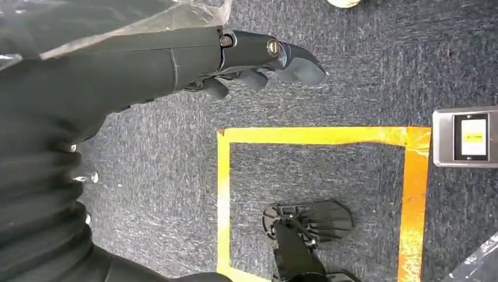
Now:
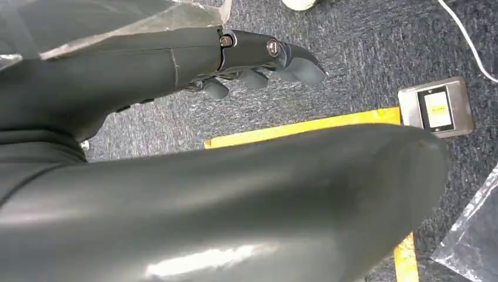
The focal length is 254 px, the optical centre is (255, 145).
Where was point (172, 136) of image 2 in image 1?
[184, 119]
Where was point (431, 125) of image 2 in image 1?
[463, 152]
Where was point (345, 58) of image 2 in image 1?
[381, 67]
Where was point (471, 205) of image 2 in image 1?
[490, 242]
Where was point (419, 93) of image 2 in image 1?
[456, 117]
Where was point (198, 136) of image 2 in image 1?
[212, 124]
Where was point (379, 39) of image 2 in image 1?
[423, 52]
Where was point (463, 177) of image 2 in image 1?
[487, 211]
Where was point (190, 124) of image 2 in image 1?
[205, 110]
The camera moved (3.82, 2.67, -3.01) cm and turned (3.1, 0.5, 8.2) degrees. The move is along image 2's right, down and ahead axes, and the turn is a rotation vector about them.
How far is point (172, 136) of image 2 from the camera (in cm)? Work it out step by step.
Same point in image 1: (184, 119)
Lens distortion: small
Without the rotation = (184, 119) rotated by (-3.1, -0.5, -8.2) degrees = (180, 143)
Shift in x = 180 - 172 = 8 px, too small to triangulate
Depth: about 91.2 cm
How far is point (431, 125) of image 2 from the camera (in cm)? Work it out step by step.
Same point in image 1: (463, 152)
Lens distortion: small
Without the rotation = (463, 152) rotated by (-3.1, -0.5, -8.2) degrees = (459, 136)
Shift in x = 459 - 431 = 28 px
Pixels from centre = 459 - 255 = 204 px
Depth = (focal length * move right - pixels from centre * move ahead) / shift = (254 * 3.82 - 204 * (-3.01)) / 28 = (970.28 - (-614.04)) / 28 = 1584.32 / 28 = 56.6 cm
